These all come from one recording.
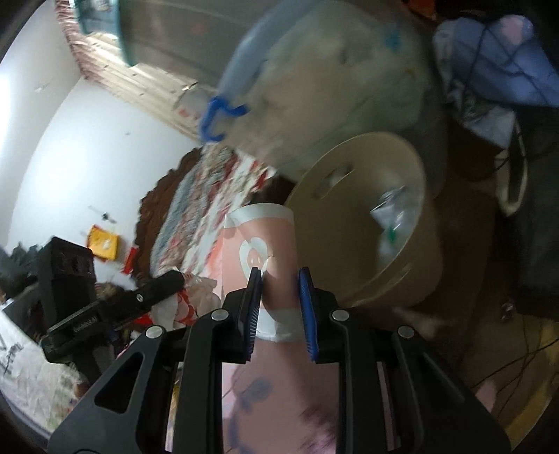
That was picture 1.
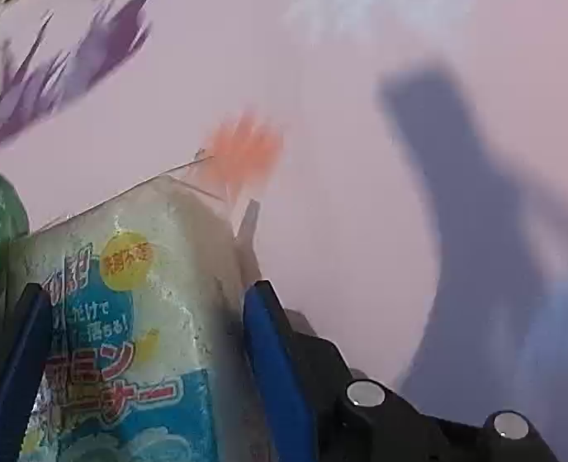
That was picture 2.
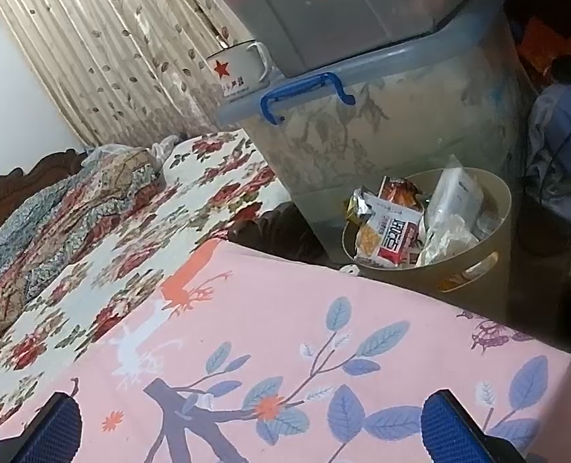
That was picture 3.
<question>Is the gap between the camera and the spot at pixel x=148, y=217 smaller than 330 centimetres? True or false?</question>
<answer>True</answer>
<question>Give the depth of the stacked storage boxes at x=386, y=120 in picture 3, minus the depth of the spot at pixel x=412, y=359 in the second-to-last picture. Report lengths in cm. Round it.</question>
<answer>44 centimetres</answer>
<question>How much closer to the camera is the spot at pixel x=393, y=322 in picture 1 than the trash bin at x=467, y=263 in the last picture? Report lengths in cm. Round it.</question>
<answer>11 centimetres</answer>
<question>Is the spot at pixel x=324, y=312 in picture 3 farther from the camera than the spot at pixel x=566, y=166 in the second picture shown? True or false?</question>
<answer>True</answer>
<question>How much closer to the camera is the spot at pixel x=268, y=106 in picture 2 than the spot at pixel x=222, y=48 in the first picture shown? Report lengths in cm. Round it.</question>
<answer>10 centimetres</answer>
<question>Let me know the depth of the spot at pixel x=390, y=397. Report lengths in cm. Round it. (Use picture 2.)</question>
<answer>8 centimetres</answer>
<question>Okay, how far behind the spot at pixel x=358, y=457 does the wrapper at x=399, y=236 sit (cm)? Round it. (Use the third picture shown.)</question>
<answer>22 centimetres</answer>
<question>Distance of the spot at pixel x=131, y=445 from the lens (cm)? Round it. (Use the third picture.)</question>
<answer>35 centimetres</answer>
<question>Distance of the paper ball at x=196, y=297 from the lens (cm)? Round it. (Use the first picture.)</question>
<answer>16 centimetres</answer>
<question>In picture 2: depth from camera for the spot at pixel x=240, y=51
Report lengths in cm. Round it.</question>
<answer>19 centimetres</answer>
